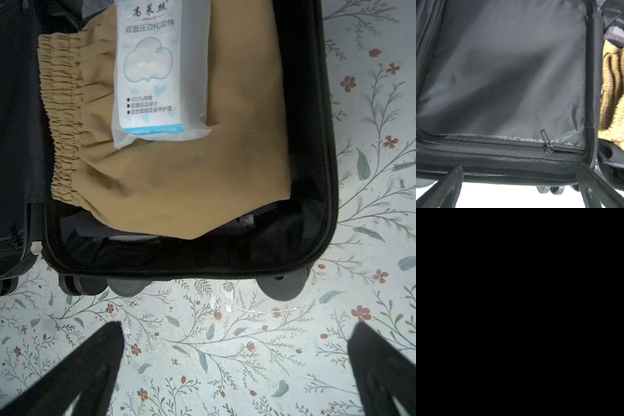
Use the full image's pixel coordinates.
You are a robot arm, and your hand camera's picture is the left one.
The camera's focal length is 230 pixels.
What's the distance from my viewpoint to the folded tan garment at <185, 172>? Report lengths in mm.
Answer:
approximately 218 millimetres
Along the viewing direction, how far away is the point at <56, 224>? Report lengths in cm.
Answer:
approximately 31 centimetres
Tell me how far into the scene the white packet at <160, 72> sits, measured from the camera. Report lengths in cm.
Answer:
approximately 21 centimetres
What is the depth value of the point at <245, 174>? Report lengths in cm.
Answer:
approximately 20 centimetres
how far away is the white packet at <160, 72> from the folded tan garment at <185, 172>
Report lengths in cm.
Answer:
approximately 8 centimetres
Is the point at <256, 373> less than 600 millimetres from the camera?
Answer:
yes
